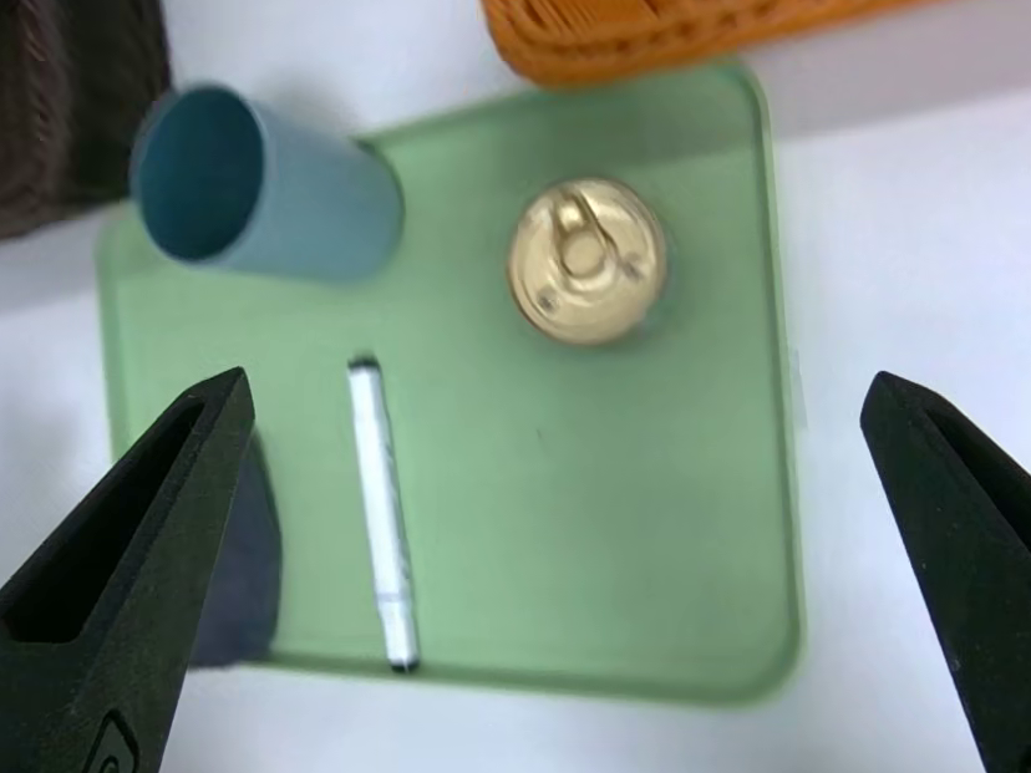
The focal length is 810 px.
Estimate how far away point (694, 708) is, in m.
0.345
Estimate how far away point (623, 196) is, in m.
0.312
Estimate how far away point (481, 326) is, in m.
0.382
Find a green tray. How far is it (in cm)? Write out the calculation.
Pixel: (597, 458)
Endpoints: (426, 123), (470, 681)
Size in the image = √((470 - 426)² + (681 - 123)²) = 560 px
Physical size ≈ 27.0 cm
Depth = focal length × physical size / size in the image = 810 × 27.0 / 560 = 39.1 cm
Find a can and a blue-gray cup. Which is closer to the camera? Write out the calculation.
Can: pixel (585, 269), depth ≈ 32.1 cm
Blue-gray cup: pixel (225, 169), depth ≈ 35.5 cm
Comparison: 32.1 < 35.5
Answer: can
